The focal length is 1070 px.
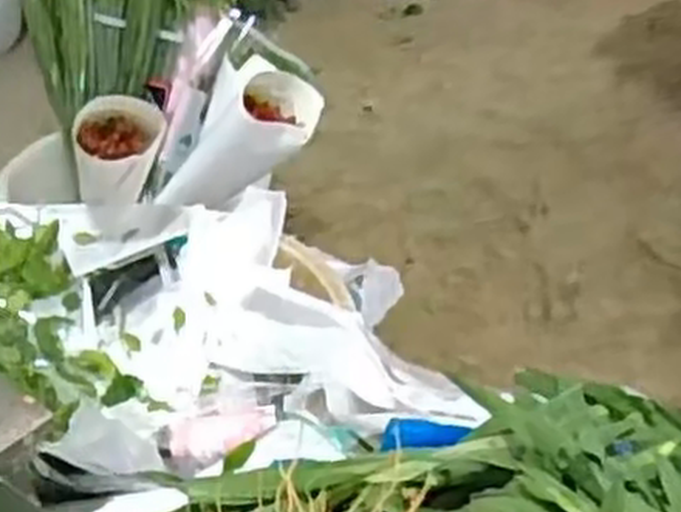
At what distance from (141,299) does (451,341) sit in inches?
31.45

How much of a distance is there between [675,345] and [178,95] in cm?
106.3

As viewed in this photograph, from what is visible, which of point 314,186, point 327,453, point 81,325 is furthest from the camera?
point 314,186

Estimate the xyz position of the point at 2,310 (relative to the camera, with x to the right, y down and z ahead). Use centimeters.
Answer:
(-51.3, 8.0, 157.5)

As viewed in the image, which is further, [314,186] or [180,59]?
[314,186]

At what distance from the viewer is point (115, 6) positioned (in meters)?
2.08

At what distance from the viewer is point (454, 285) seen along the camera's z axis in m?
2.37

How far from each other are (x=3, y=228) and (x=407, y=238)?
108.4 cm

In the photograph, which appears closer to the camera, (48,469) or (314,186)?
(48,469)

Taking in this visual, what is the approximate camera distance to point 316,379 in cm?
136.6

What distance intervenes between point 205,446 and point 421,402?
30.4 cm

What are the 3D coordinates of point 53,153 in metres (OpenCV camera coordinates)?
(-0.575, -0.207, 2.113)

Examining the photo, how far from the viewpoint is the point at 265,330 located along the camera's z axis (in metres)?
1.56

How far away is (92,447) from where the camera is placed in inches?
49.75

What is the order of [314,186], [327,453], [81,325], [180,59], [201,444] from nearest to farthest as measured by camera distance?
[327,453]
[201,444]
[81,325]
[180,59]
[314,186]

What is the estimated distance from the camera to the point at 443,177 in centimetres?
273.5

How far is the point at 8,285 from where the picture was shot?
1.61 meters

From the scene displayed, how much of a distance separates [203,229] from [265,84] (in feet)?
0.91

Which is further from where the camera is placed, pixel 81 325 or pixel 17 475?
pixel 81 325

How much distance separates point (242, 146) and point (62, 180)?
0.58 metres

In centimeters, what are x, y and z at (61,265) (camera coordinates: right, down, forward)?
(-44.0, 1.3, 165.2)

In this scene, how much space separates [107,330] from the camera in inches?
62.53

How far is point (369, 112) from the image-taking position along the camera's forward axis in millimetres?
2970
